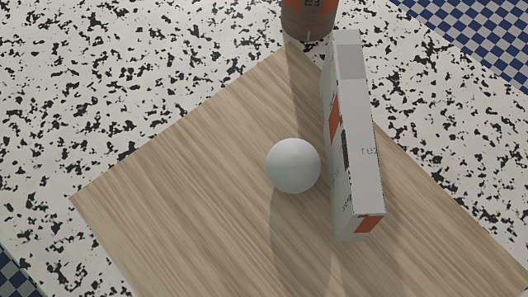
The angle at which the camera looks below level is 67°.
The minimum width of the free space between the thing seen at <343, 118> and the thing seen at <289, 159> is 11 mm.
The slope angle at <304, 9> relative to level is 90°.
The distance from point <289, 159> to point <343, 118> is 70 mm.
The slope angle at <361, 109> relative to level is 0°.
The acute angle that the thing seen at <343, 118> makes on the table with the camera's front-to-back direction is 4°.
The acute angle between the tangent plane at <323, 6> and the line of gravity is 0°.
